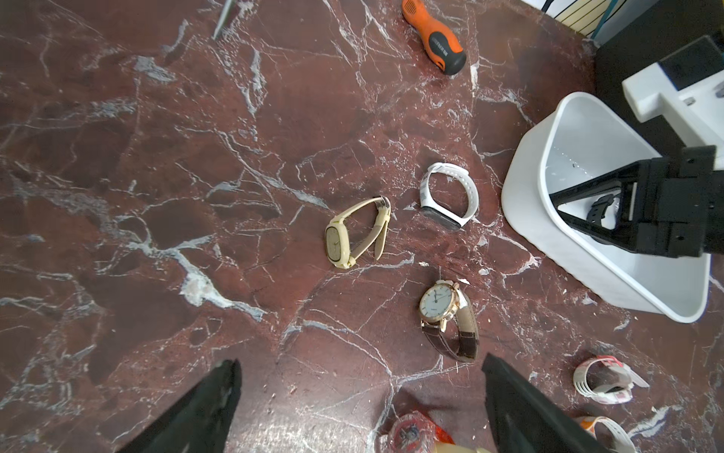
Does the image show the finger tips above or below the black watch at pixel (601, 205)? Below
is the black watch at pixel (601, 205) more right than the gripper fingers Yep
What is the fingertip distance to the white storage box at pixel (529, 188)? 9.8 in
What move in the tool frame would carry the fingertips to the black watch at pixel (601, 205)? Right by 11.6 in, down by 1.3 in and forward by 8.9 in
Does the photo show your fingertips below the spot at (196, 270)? Yep
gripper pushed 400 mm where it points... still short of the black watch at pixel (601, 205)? Nope
